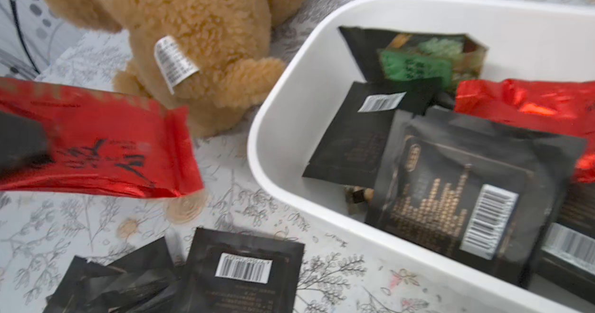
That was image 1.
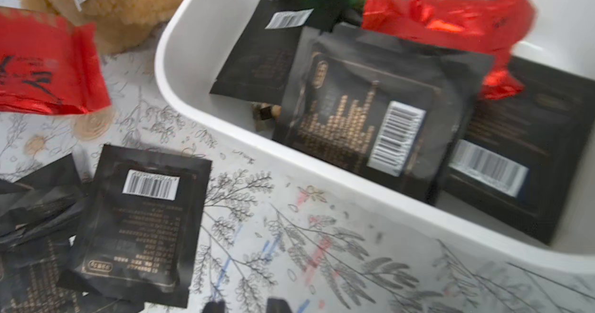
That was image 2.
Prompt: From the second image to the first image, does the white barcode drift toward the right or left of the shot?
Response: Right

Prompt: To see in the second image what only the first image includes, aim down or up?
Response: Up

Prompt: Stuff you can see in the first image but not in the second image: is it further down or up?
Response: Up

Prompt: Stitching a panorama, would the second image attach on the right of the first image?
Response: Yes

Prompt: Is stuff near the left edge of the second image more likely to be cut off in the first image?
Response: No

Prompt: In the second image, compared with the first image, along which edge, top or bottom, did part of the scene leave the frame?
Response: Top

